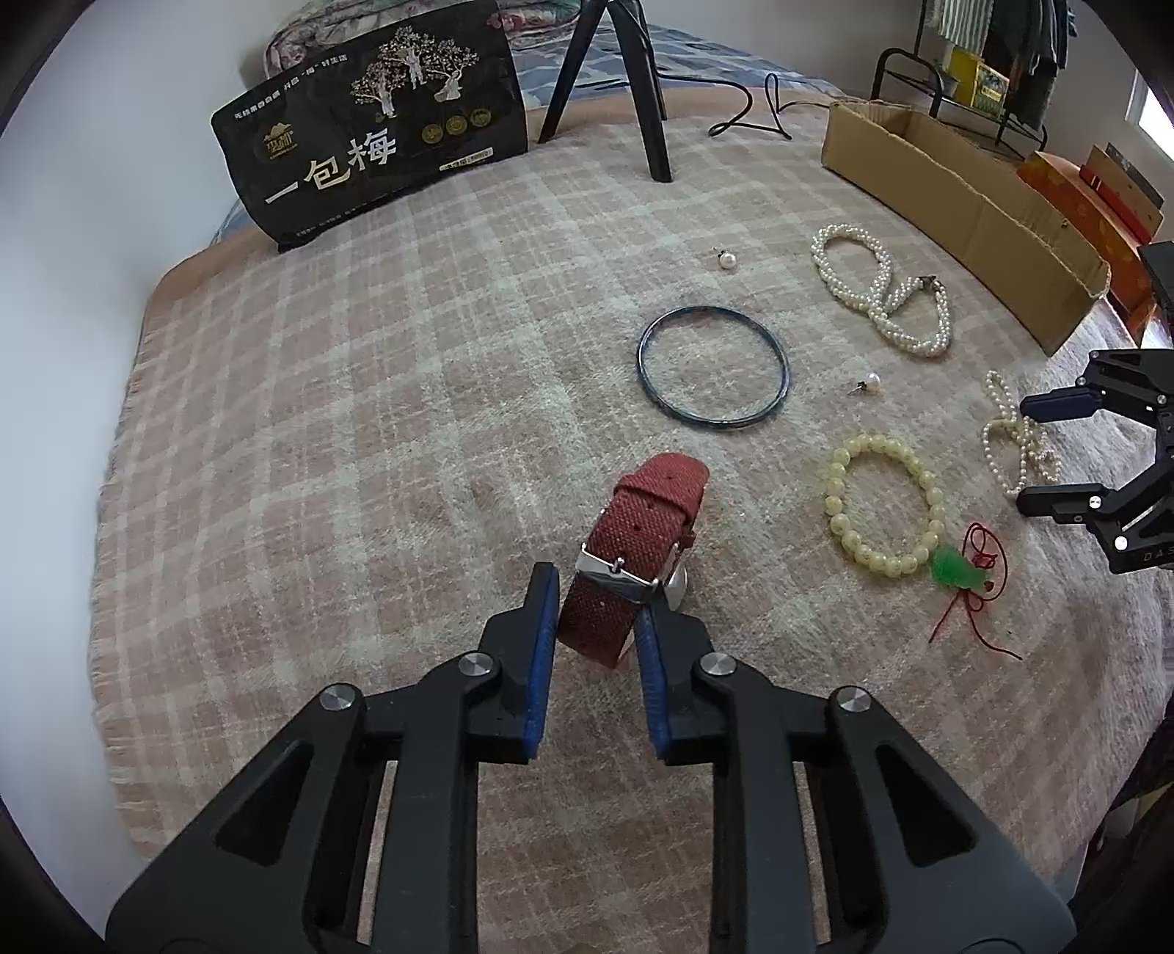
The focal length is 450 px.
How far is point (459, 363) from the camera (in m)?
0.197
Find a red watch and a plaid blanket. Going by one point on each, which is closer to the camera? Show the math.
Red watch: at (637, 541), depth ~ 10.6 cm
Plaid blanket: at (368, 422), depth ~ 18.5 cm
Depths: 10.6 < 18.5
Answer: red watch
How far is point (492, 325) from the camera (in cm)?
20.7
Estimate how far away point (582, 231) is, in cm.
24.0
